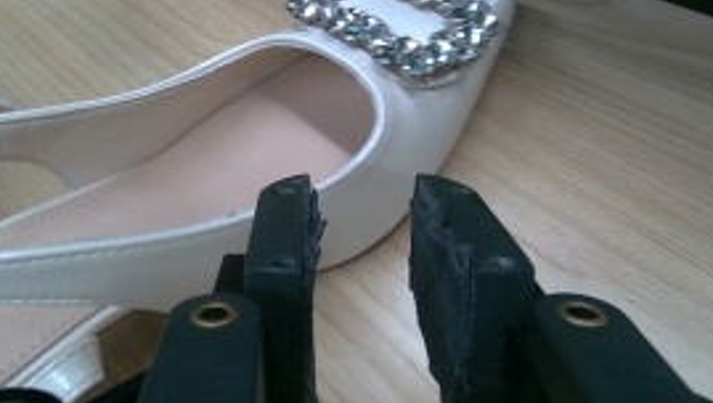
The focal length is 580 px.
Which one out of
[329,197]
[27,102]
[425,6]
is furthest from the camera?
[27,102]

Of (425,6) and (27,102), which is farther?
(27,102)

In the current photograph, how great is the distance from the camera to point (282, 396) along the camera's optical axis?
77mm

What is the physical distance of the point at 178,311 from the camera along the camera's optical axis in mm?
70

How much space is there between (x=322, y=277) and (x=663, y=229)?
9.5cm

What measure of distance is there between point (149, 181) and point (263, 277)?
0.389ft

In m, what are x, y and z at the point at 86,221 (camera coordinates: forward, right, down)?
(0.167, -0.081, 0.006)

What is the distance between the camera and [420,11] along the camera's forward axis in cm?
16.3

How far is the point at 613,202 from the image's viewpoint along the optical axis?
168mm

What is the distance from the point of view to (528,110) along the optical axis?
188 mm

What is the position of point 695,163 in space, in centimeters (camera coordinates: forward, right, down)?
(16.9, 9.5, -1.1)

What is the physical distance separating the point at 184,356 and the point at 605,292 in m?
0.125

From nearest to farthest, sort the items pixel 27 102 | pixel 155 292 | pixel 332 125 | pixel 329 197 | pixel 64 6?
pixel 155 292, pixel 329 197, pixel 332 125, pixel 27 102, pixel 64 6

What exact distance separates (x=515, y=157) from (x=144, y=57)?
156 millimetres

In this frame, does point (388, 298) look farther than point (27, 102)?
No

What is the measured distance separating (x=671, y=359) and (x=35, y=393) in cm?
14.1

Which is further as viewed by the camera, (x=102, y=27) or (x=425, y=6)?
(x=102, y=27)

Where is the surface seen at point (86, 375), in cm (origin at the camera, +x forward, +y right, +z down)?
(16.5, -8.0, 5.1)

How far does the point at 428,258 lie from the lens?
0.096 metres

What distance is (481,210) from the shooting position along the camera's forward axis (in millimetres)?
90

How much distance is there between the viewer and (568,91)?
0.189m

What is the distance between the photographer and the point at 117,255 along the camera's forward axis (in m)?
0.110

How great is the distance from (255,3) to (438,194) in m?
0.175
